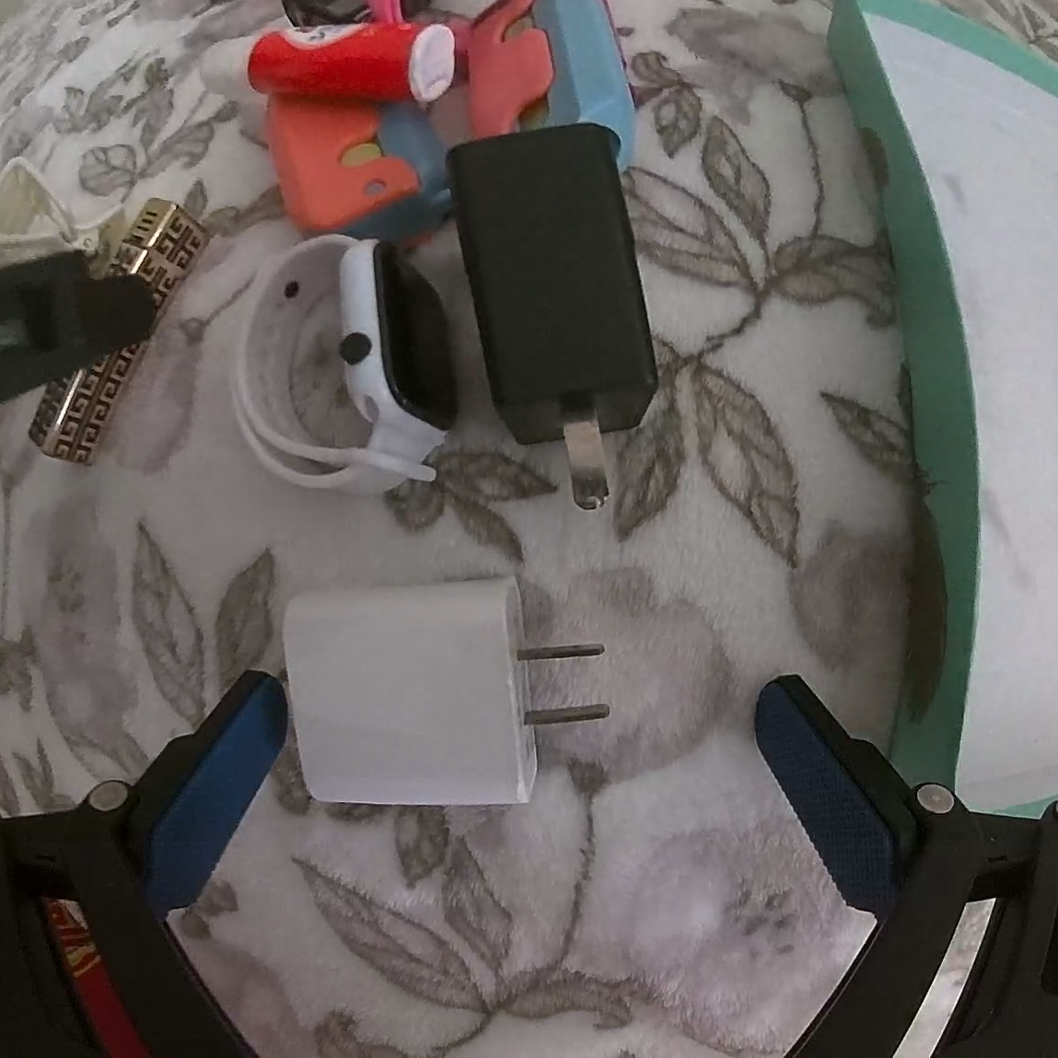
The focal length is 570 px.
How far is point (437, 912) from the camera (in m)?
0.11
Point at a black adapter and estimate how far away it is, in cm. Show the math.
Pixel: (540, 199)
Edges: (480, 334), (644, 304)
Span in the image = √((644 − 480)² + (334 − 304)²) = 167 px
Real span ≈ 2.5 cm
Depth = focal length × real span / span in the image = 570 × 2.5 / 167 = 8.5 cm
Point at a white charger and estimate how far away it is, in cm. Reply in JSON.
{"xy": [412, 694], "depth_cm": 9.0}
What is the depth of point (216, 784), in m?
0.07
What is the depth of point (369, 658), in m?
0.09
